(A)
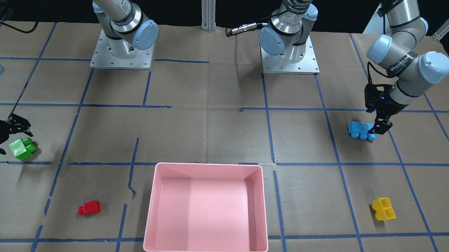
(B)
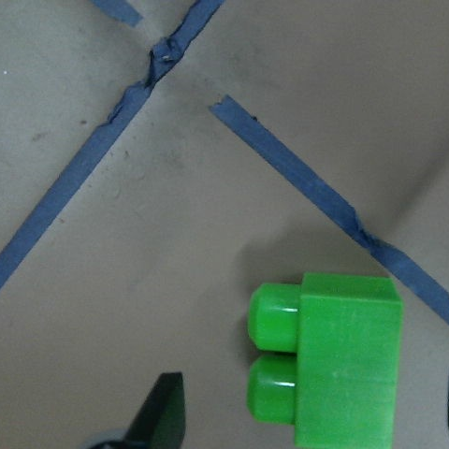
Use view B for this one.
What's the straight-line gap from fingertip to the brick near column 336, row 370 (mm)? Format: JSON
{"answer_mm": 9}
